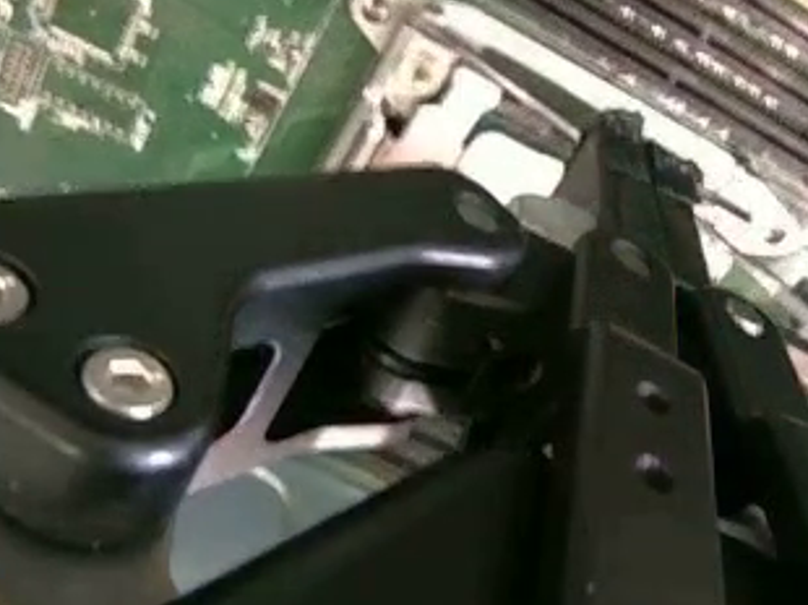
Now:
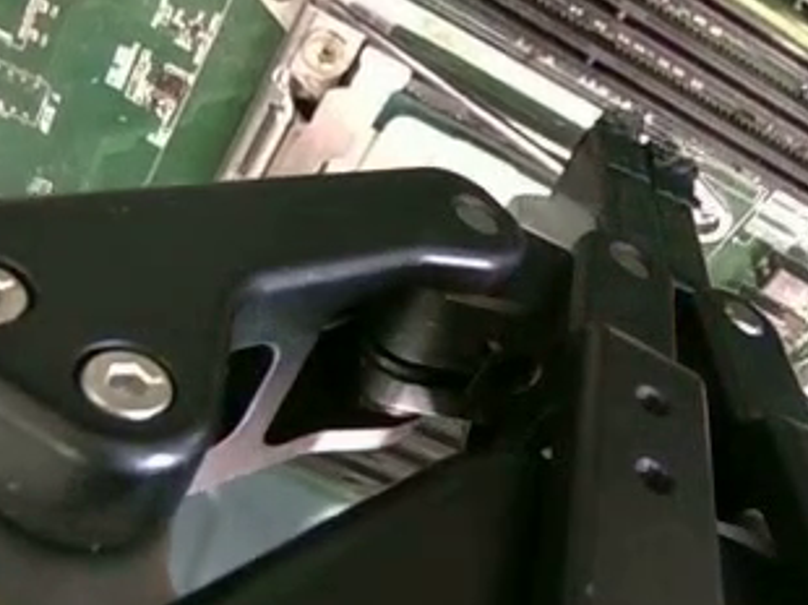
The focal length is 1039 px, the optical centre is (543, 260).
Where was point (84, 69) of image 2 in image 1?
[180, 87]
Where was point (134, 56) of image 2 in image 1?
[229, 75]
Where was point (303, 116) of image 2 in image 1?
[393, 133]
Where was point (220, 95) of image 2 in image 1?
[311, 113]
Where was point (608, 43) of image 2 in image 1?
[689, 62]
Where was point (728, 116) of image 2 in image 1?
[801, 132]
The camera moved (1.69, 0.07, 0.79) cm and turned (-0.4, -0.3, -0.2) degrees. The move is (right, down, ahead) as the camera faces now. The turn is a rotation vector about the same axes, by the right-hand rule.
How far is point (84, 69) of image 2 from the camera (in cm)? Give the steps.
Same point in image 1: (180, 87)
Lens distortion: small
With the camera's turn undone = (180, 87) rotated by (0.4, 0.3, 0.2) degrees = (186, 79)
Shift in x = 186 − 84 = 102 px
Pixels from centre = 186 − 543 = -357 px
Depth = (focal length × move right − pixels from centre × move ahead) ÷ shift = (1039 × 1.69 − (-357) × 0.79) ÷ 102 = (1755.91 − (-282.03)) ÷ 102 = 2037.94 ÷ 102 = 20.0 cm
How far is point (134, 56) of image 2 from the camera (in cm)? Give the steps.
Same point in image 1: (229, 75)
Lens distortion: small
With the camera's turn undone = (229, 75) rotated by (0.4, 0.3, 0.2) degrees = (235, 67)
Shift in x = 235 − 134 = 101 px
Pixels from centre = 235 − 543 = -308 px
Depth = (focal length × move right − pixels from centre × move ahead) ÷ shift = (1039 × 1.69 − (-308) × 0.79) ÷ 101 = (1755.91 − (-243.32)) ÷ 101 = 1999.23 ÷ 101 = 19.8 cm
